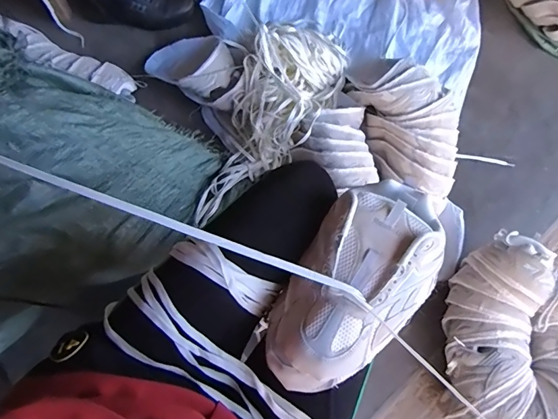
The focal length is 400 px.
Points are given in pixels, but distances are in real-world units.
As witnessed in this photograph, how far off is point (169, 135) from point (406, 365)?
0.747 meters

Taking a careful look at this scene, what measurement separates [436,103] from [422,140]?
0.098m

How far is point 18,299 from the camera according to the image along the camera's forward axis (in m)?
0.688

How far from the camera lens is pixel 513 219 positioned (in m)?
1.047

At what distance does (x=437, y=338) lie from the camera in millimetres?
972

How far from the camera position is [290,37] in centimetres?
90.4

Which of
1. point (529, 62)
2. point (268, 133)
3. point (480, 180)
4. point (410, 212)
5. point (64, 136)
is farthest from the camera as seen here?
point (529, 62)

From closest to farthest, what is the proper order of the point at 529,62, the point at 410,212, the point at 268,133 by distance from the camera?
the point at 410,212, the point at 268,133, the point at 529,62

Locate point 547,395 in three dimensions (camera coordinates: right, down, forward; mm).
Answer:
(524, 363, 787)

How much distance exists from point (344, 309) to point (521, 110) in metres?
0.997

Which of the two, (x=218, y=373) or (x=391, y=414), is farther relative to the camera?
(x=391, y=414)

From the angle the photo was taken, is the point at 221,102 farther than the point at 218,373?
Yes

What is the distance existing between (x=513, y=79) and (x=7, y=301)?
131.5 cm

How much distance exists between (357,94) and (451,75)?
1.097 ft

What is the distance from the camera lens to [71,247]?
75.3cm

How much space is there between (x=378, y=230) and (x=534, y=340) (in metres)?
0.657

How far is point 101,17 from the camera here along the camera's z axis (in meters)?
1.132

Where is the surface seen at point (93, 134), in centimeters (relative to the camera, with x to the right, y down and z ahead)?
(-34.7, -14.1, 75.6)

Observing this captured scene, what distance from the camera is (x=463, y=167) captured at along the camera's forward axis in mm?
1015

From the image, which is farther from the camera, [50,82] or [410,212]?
[50,82]

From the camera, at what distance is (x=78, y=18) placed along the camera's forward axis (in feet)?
3.795

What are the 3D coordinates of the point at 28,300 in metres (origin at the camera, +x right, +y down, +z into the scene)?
(-0.435, 0.158, 0.702)

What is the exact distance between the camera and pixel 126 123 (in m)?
0.818
